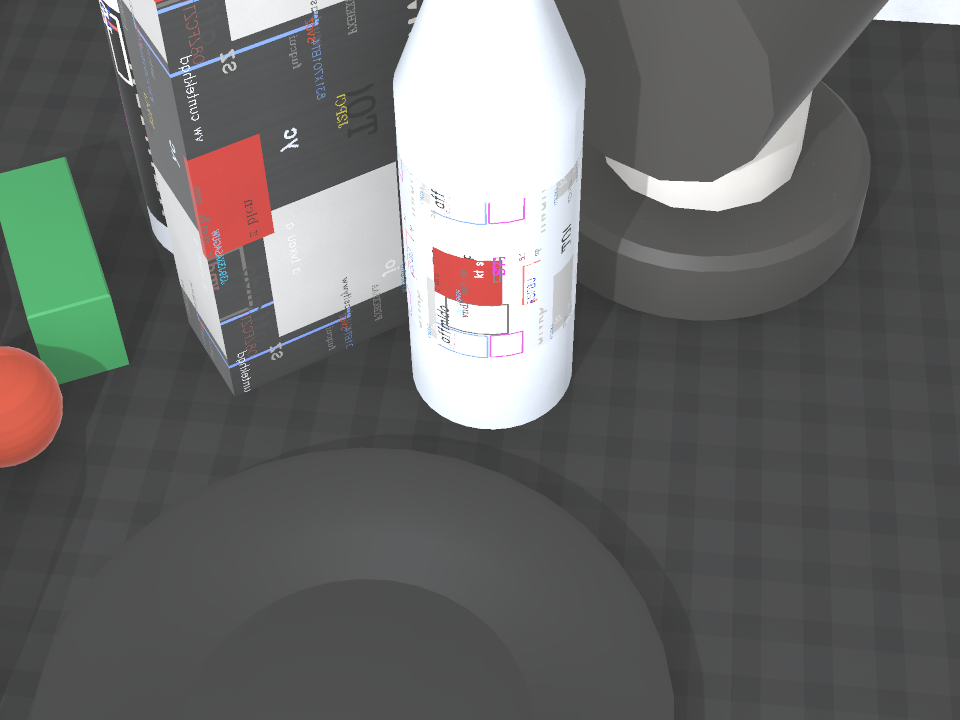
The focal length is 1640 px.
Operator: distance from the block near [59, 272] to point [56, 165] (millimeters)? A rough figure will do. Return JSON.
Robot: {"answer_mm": 58}
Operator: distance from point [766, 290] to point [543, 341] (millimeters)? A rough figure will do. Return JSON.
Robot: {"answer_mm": 100}
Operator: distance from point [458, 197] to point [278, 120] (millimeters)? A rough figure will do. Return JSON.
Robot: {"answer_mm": 65}
